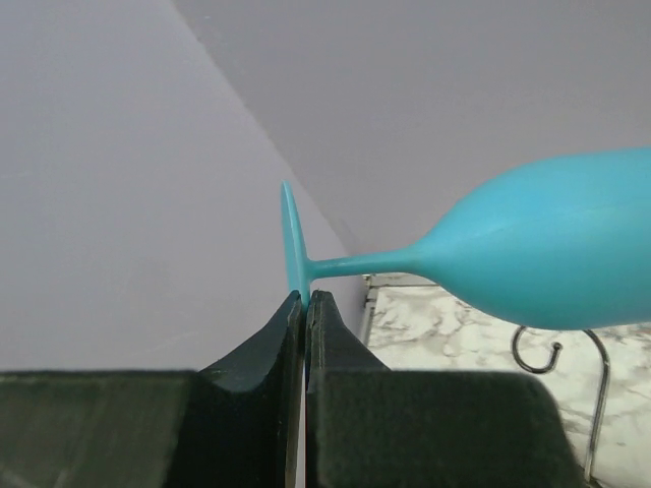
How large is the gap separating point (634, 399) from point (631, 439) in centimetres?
5.1

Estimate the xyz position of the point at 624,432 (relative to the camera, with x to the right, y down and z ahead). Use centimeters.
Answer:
(36.4, 22.6, 48.7)

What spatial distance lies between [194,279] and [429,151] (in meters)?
0.346

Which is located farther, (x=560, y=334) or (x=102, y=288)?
(x=560, y=334)

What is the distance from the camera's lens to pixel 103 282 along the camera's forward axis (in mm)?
342

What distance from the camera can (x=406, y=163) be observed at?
0.569 m

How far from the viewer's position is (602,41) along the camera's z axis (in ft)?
1.260

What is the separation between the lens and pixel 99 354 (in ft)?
1.096

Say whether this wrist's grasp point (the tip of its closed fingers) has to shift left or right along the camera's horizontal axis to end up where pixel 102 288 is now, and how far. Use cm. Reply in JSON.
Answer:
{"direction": "left", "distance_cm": 18.9}

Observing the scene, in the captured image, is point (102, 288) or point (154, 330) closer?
point (102, 288)

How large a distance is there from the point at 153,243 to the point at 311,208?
31.8 cm

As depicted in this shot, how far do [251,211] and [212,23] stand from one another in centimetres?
22.3

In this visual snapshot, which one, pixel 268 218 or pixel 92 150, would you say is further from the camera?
pixel 268 218

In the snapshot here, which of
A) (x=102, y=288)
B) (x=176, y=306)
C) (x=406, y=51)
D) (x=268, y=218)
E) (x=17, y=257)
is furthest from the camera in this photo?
(x=268, y=218)

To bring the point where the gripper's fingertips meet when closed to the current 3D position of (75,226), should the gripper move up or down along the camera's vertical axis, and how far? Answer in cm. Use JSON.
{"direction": "up", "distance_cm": 3.8}

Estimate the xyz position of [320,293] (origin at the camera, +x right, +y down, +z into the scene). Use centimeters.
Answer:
(-0.3, 1.5, 13.9)

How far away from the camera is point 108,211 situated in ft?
1.152

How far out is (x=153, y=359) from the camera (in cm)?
37.9

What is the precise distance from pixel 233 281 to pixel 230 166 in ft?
0.469

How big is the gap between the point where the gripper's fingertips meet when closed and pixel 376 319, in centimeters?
60.2

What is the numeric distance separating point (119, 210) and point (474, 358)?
53.0cm

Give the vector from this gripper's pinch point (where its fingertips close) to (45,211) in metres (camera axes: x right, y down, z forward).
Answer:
(-0.213, -0.047, 0.157)

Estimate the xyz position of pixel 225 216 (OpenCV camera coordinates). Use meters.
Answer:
(-0.126, -0.040, 0.482)

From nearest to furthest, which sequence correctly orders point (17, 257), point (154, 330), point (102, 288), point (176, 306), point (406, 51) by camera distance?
point (17, 257) < point (102, 288) < point (154, 330) < point (176, 306) < point (406, 51)

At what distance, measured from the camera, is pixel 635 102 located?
42.3cm

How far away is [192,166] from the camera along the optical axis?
44.2 centimetres

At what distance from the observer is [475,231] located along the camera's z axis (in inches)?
6.11
